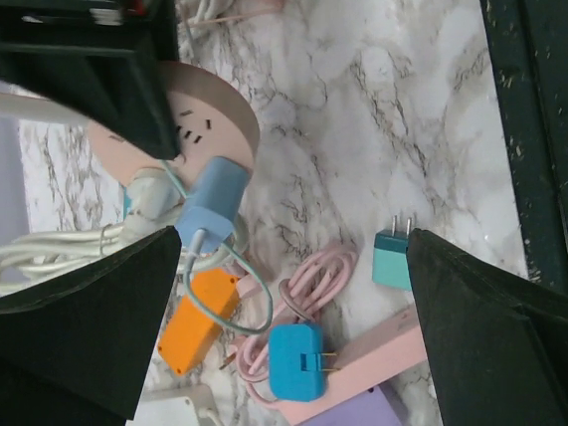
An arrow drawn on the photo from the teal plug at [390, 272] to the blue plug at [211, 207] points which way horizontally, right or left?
left
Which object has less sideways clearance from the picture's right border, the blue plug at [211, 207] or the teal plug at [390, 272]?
the teal plug
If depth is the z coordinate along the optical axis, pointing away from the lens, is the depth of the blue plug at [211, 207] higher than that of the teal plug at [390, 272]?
no
